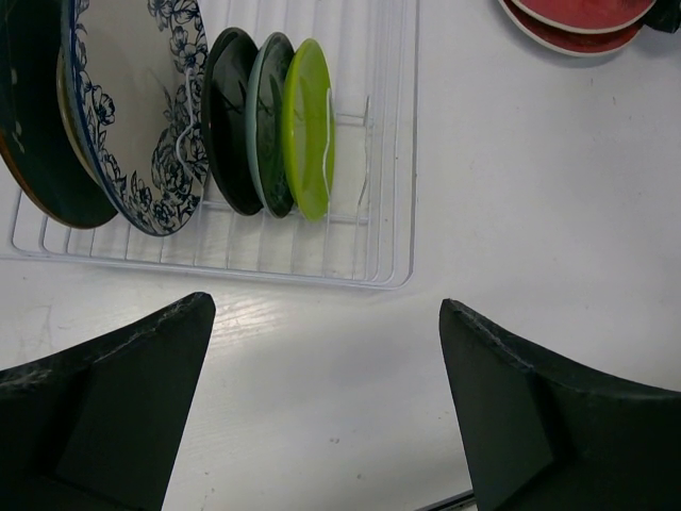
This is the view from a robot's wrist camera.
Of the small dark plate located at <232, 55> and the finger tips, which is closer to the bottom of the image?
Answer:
the finger tips
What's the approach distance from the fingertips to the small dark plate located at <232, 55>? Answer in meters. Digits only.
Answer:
0.231
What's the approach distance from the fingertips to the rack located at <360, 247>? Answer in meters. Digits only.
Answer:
0.202
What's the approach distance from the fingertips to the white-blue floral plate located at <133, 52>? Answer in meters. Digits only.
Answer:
0.209
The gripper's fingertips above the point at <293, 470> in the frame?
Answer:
yes
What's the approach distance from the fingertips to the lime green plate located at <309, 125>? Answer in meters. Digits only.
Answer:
0.205
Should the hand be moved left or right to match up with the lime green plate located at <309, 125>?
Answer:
left
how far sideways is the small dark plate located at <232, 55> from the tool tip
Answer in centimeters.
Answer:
7.7 to the left
